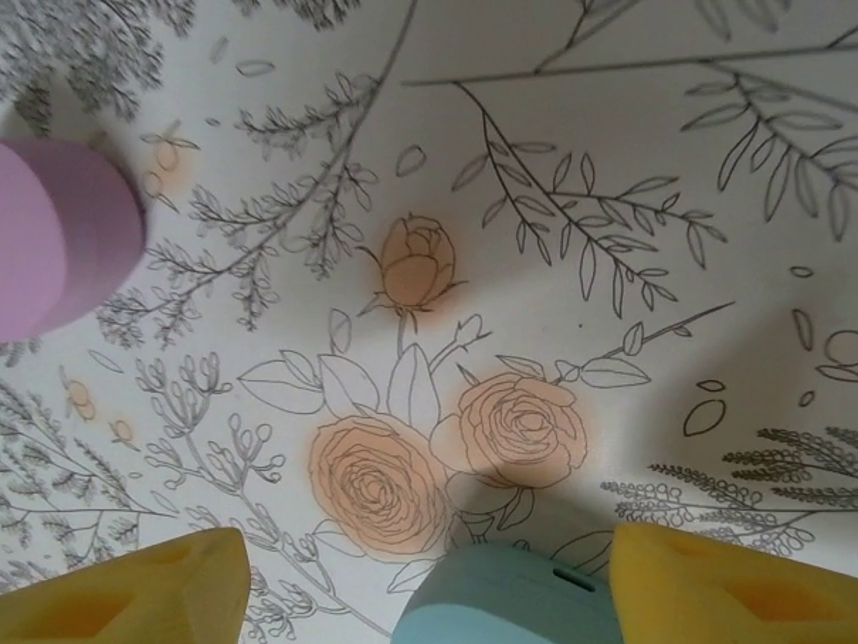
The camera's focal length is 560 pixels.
Looking at this photo, what's the depth of the teal case located at [518, 617]? Measure in cm.
9.9 centimetres
What's the distance to the pink case located at [43, 234] from the camera position? Measure in cm.
11.9 centimetres
Gripper-to-teal case located at [518, 617] alignment offset, please. Measure in cm.
1.6 centimetres right, 1.6 centimetres down
Lateral offset, tool tip to the pink case located at [43, 234]? Measure in cm.
8.3 centimetres left
